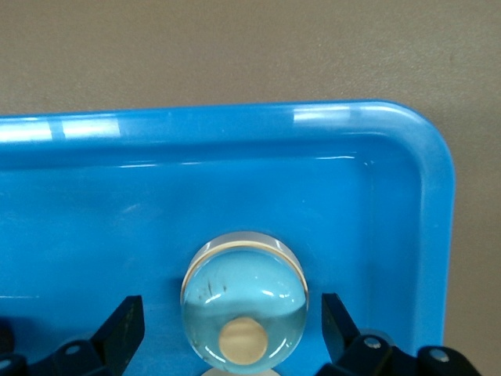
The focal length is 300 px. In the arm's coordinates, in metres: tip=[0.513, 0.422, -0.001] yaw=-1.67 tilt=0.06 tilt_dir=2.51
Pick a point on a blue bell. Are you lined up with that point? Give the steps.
Blue bell: pixel (243, 307)
Where the gripper would land: (232, 299)
Error right in the image ≈ 0.008 m
Error up in the image ≈ 0.017 m (as if seen from straight overhead; perspective puts the point's pixel below the landing spot)
Image right, in the arm's axes = (cos(yaw), sin(yaw)) = (cos(-1.67), sin(-1.67)) = (-0.099, -0.995)
Image up, in the arm's axes = (-sin(yaw), cos(yaw)) = (0.995, -0.099)
Move = error right * image right + error up * image up = 0.008 * (-0.099, -0.995) + 0.017 * (0.995, -0.099) = (0.016, -0.010) m
Goal = tip + move = (0.513, 0.422) + (0.016, -0.010) = (0.529, 0.412) m
Distance to move = sqrt(0.016^2 + (-0.010)^2) = 0.019 m
Lined up (within 0.02 m)? 0.019 < 0.02, so yes
